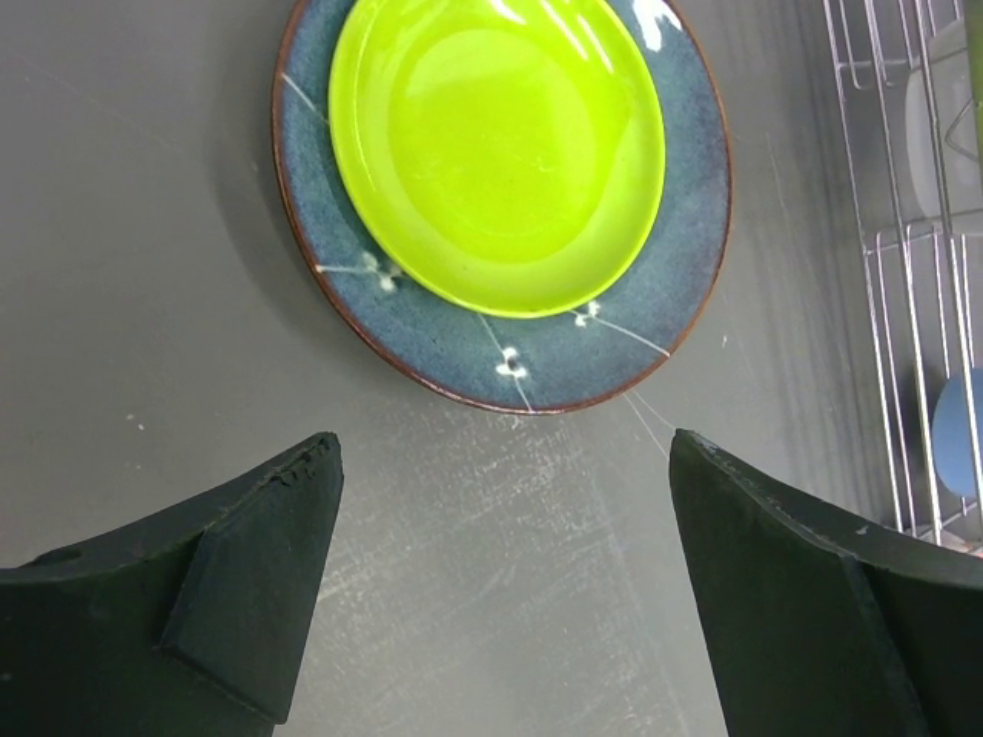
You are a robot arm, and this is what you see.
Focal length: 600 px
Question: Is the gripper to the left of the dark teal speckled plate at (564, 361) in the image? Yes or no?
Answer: Yes

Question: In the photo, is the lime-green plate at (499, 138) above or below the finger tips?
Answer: Above

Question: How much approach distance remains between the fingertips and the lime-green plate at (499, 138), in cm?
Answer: 16.0 centimetres

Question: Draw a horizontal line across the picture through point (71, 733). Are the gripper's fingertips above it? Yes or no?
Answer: Yes

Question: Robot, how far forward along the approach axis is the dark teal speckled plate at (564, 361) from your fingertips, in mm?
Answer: 92 millimetres

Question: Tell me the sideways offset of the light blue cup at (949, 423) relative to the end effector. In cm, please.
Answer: 28.4 centimetres to the right

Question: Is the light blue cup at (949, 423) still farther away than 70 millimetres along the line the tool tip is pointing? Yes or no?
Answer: Yes

